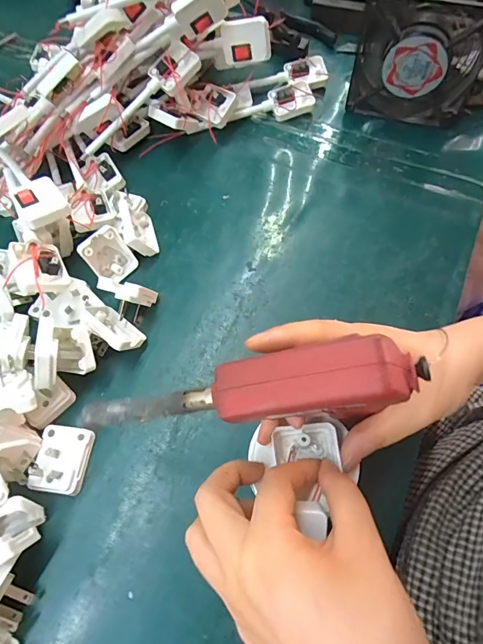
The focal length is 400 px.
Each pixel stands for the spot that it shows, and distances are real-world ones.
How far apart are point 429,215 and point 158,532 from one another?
1.225 feet

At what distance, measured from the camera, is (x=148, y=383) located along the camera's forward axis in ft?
1.099

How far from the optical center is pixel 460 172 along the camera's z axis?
1.380 ft

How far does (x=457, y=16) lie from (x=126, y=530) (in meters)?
0.513

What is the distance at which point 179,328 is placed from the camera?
0.359 m

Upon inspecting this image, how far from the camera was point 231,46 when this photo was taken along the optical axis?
0.422 meters

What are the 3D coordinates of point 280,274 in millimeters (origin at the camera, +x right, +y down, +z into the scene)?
(37, -45, 378)

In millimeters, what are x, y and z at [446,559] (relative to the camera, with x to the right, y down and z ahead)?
(152, 175, 296)

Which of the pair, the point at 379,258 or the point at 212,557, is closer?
the point at 212,557

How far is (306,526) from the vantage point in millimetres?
203

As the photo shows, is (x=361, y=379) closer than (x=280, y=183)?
Yes

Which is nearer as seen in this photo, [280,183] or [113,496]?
[113,496]

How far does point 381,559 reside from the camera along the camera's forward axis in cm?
17.8

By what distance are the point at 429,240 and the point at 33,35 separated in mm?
769

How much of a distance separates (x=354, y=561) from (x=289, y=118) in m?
0.442

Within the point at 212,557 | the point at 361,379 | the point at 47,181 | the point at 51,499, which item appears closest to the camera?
the point at 361,379

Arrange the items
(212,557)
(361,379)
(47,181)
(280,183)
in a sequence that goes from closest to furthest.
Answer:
(361,379), (212,557), (47,181), (280,183)

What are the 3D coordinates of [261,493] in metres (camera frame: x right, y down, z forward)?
(0.010, 0.083, 0.194)

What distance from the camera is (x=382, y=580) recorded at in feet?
0.558

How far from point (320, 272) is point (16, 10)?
2.373ft

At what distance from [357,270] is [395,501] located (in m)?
0.275

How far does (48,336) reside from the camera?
30.3 cm

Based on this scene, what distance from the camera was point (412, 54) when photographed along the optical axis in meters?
0.390
